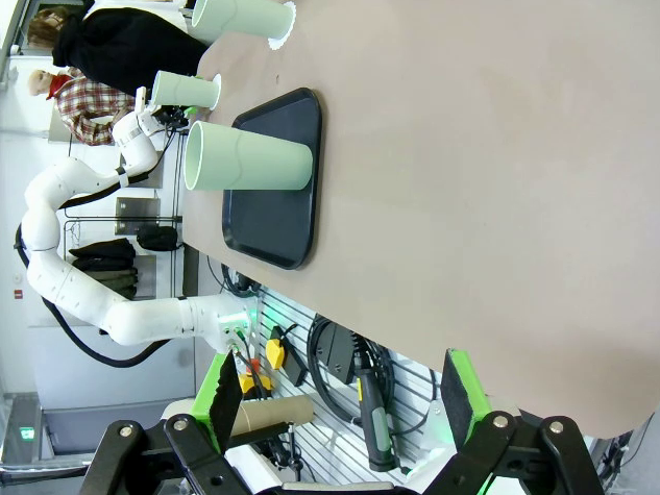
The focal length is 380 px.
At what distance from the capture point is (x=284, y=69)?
22.96 inches

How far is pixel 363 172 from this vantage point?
42.4cm

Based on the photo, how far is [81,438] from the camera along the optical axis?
3.714 m

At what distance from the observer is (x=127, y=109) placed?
196.7 cm

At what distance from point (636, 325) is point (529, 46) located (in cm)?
23.1

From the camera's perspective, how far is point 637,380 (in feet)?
0.610

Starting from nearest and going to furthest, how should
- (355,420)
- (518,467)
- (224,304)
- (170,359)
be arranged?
(518,467), (355,420), (224,304), (170,359)

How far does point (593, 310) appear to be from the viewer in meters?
0.220

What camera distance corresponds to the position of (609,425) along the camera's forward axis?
0.198 meters

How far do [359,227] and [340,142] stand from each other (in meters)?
0.115

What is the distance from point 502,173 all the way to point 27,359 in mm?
4994

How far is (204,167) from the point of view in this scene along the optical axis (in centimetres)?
41.1

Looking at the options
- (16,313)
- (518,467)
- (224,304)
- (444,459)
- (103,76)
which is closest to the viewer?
(518,467)

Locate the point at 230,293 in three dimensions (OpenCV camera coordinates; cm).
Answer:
(-27.8, 12.8, 102.9)

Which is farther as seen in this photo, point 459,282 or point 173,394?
point 173,394

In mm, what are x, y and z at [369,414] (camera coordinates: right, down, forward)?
(63, 267, 562)

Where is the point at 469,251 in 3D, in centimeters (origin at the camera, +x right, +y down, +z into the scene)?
(12.1, 0.3, 31.1)

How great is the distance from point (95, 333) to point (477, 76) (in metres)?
4.363

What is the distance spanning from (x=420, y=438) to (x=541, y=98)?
1.657 ft

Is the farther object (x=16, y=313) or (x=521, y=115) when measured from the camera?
(x=16, y=313)

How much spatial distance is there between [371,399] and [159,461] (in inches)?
20.42

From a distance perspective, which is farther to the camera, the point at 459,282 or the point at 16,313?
the point at 16,313

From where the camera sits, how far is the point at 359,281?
43.1 centimetres
